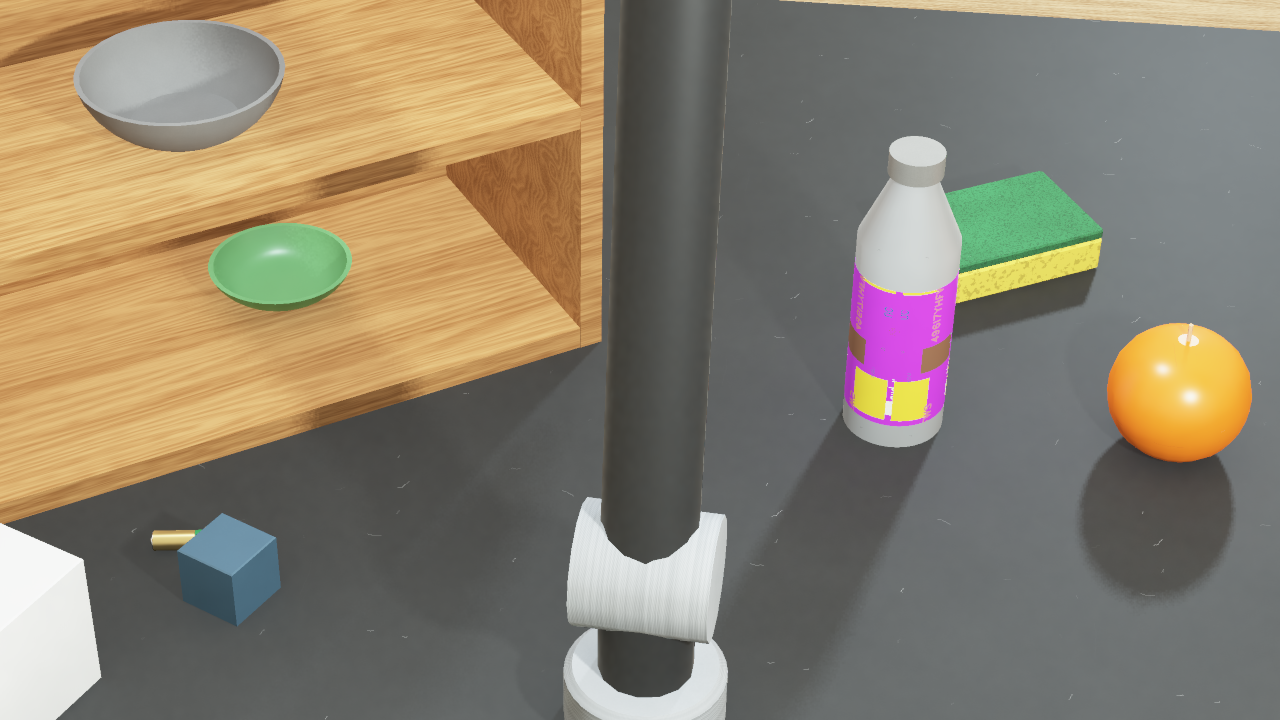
### What depth would a depth sensor at the camera report for the bowl at (180, 83) (metres)? Reply in plain English.
In camera coordinates, the bowl at (180, 83) has a depth of 1.38m.

### What's the distance from my viewpoint to the bottle at (903, 302) (metres)? Reply in plain English.
The bottle at (903, 302) is at a depth of 1.35m.

### is the sponge at (1020, 235) further away than 3m from cam
No

### Quick check: how far is the sponge at (1020, 235) from the spot at pixel (317, 330) (metres)? Reply in plain English.
The Euclidean distance from the sponge at (1020, 235) to the spot at pixel (317, 330) measures 0.43m.

### ok so the spot at pixel (63, 505) and the spot at pixel (1113, 200), which one is further away from the camera in this shot
Reply in plain English.
Between the spot at pixel (63, 505) and the spot at pixel (1113, 200), the object deeper in the scene is the spot at pixel (1113, 200).

